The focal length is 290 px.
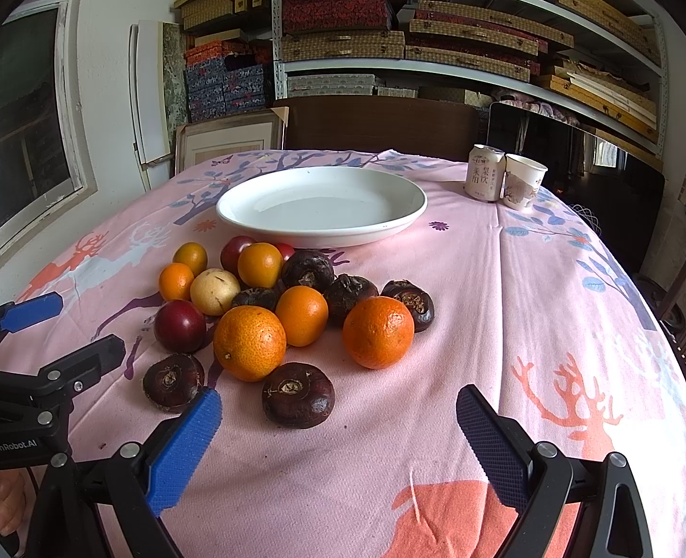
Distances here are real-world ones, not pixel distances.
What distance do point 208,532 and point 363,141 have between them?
4.235 ft

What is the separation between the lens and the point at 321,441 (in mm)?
143

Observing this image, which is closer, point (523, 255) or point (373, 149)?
point (523, 255)

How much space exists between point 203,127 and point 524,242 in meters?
1.50

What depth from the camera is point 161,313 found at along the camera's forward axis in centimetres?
18.3

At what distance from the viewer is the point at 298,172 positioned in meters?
0.45

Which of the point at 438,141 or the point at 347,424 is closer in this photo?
the point at 347,424

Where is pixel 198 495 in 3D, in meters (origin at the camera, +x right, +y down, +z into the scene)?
(-0.075, 0.110, 0.108)

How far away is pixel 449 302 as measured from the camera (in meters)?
0.24

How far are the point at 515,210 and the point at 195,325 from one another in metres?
0.47

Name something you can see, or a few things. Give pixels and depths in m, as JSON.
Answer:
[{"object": "paper cup", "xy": [523, 180], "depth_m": 0.382}, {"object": "small drink can", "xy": [485, 172], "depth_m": 0.414}]

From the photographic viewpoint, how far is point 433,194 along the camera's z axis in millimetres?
445

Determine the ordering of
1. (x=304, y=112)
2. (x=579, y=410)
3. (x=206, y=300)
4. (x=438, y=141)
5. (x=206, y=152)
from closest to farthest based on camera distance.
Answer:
(x=579, y=410) < (x=206, y=300) < (x=438, y=141) < (x=304, y=112) < (x=206, y=152)

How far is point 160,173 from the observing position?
1.30 metres

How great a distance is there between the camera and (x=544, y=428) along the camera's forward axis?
0.437ft

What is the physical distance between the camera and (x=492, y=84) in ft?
3.07

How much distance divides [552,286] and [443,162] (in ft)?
1.48

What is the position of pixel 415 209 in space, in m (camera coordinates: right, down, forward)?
(0.084, -0.082, 0.333)
